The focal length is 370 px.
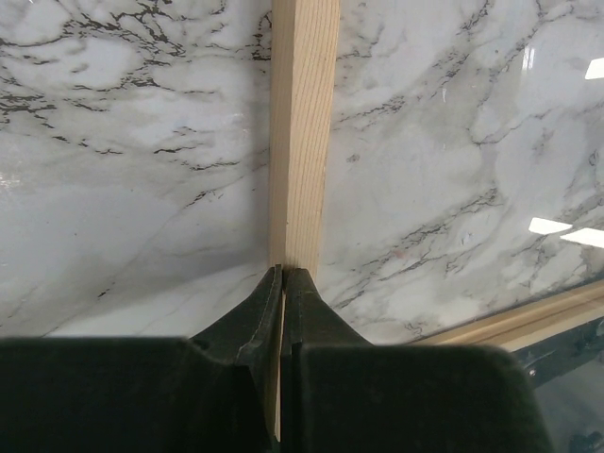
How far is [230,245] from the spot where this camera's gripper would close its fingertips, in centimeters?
2.8

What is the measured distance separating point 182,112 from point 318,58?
0.049 meters

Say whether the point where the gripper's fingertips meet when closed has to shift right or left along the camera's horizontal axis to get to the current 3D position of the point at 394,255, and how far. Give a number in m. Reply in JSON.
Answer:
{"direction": "right", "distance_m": 0.056}

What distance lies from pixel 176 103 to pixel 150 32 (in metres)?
0.021

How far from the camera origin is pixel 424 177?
0.184 m

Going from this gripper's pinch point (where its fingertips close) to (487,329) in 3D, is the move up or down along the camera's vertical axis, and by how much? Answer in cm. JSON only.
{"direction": "down", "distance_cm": 5.5}

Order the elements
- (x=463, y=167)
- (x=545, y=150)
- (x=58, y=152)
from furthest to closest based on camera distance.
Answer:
(x=545, y=150) → (x=463, y=167) → (x=58, y=152)

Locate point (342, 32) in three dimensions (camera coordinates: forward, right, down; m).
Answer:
(0.133, 0.014, -0.072)

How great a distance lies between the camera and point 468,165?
0.634 ft

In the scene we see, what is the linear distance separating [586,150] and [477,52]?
5.03 inches

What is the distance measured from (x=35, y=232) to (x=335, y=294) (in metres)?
0.134

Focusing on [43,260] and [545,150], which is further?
[545,150]

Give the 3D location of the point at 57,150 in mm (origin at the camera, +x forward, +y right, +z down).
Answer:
(113, -76, -25)

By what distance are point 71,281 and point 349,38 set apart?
135mm

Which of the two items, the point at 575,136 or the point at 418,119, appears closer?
the point at 418,119

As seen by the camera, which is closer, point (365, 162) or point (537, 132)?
point (365, 162)

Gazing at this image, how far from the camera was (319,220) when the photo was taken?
0.473 ft

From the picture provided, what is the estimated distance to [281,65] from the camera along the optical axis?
0.123 m

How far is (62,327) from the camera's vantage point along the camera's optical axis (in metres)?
0.141

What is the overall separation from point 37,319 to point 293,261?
0.097 m

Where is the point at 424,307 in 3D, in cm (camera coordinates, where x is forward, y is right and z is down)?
(23.8, 7.7, 4.9)

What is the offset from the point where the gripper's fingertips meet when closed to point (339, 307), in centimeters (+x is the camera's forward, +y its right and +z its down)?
(5.3, 2.5, 2.3)

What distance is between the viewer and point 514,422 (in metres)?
0.030

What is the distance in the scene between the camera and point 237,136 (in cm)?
13.4

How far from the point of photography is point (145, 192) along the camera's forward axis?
0.427ft

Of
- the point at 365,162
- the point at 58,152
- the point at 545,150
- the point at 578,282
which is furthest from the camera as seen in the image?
the point at 578,282

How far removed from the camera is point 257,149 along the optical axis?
140 millimetres
